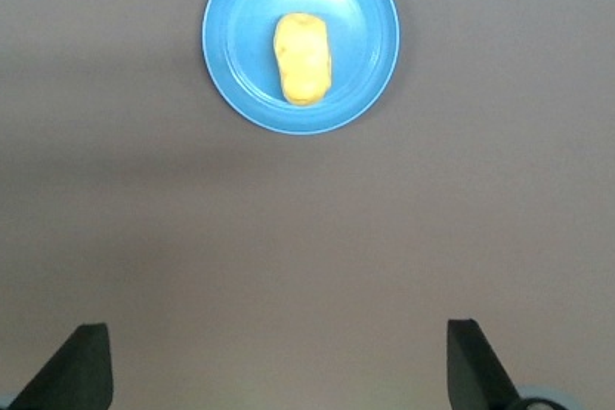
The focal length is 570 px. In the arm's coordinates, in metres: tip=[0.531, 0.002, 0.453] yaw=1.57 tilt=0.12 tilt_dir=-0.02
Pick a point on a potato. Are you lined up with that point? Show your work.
Potato: pixel (302, 56)
Spot straight below the gripper: (301, 86)
Error right in the picture ≈ 0.001 m
Error up in the picture ≈ 0.029 m
Picture right, in the arm's axes = (cos(yaw), sin(yaw)) = (cos(1.57), sin(1.57)) = (0.001, 1.000)
Picture up, in the arm's axes = (-sin(yaw), cos(yaw)) = (-1.000, 0.001)
Move = error right × picture right + error up × picture up = 0.001 × (0.001, 1.000) + 0.029 × (-1.000, 0.001) = (-0.029, 0.001) m
Goal = tip + move = (0.531, 0.002) + (-0.029, 0.001) = (0.502, 0.003) m
Length of the move = √((-0.029)² + 0.001²) = 0.029 m
Lined up (within 0.02 m)? 0.029 ≥ 0.02, so no
